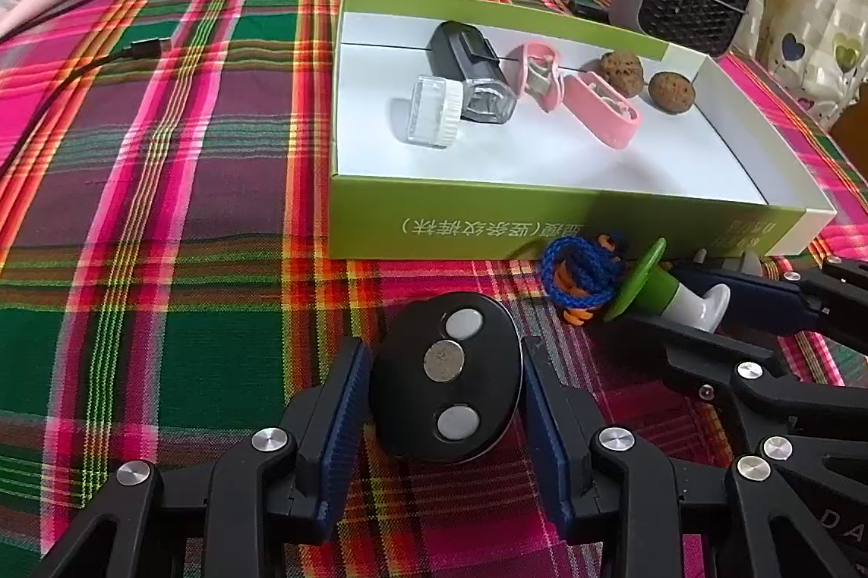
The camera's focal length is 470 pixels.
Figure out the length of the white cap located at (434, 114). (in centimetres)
2.7 centimetres.
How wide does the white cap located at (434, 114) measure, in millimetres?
19 millimetres.
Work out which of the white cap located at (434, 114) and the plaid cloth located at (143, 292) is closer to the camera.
The plaid cloth.
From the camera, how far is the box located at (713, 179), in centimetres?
22.4 centimetres.
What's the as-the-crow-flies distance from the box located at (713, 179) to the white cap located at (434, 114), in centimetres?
16.0 centimetres.
